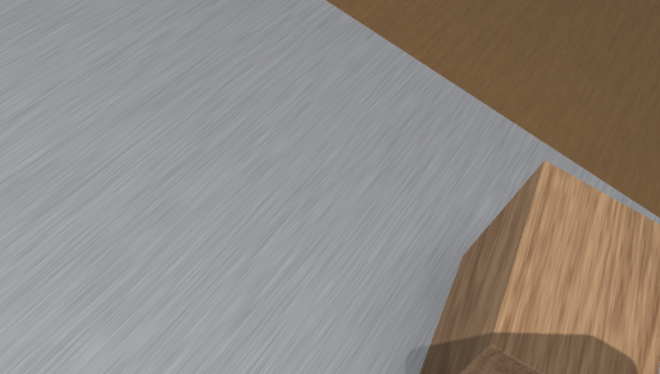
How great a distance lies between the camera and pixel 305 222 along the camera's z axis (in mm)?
312

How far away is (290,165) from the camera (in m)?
0.330

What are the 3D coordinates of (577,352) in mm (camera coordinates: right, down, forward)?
(74, 50, 230)

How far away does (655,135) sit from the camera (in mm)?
2344

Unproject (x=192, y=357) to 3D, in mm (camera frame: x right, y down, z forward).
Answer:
(-47, 58, 252)

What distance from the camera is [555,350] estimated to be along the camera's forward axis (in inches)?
8.96

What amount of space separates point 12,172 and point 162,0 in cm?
13.5

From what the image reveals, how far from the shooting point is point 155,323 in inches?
10.06

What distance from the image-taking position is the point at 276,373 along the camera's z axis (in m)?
0.260

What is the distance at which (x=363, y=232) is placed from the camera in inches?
12.58

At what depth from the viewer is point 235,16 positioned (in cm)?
38.6

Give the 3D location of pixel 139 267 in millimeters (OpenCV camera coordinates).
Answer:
(-69, 29, 268)

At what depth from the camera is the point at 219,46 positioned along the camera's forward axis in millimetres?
366
